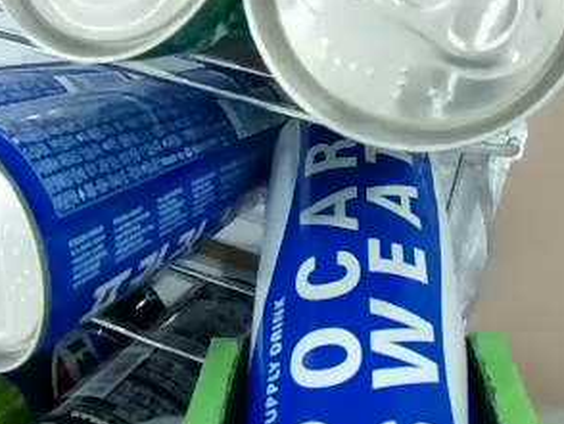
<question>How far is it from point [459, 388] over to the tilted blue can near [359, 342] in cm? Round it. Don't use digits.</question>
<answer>Two centimetres</answer>
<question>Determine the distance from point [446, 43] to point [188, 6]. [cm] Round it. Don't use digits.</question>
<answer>Four centimetres</answer>
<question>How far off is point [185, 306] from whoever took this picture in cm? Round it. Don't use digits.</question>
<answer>Twenty-three centimetres</answer>
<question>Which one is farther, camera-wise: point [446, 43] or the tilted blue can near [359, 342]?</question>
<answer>The tilted blue can near [359, 342]</answer>
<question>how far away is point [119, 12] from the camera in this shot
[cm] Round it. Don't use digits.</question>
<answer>Eleven centimetres</answer>
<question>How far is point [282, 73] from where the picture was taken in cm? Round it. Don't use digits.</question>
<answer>Ten centimetres</answer>
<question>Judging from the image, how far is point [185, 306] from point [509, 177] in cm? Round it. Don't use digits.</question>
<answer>Twelve centimetres</answer>
